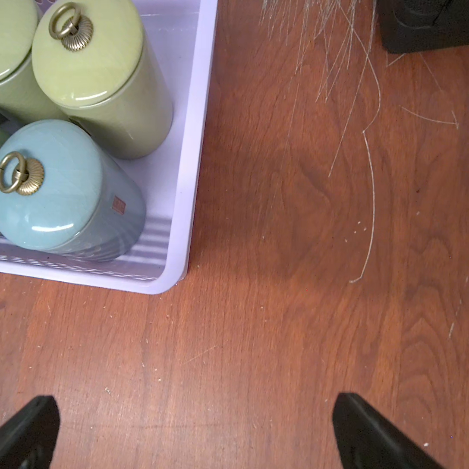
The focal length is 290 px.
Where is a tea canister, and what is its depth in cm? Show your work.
Position in the image: (94, 60)
Opposite edges: (48, 96), (154, 55)
Size in pixels = sqrt((154 - 48)^2 + (96 - 55)^2) = 114 px
True size ≈ 7.3 cm
Depth = focal length * true size / size in pixels = 290 * 7.3 / 114 = 18.6 cm
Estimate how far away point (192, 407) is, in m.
0.23
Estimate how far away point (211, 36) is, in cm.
17.1
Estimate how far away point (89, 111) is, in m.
0.19
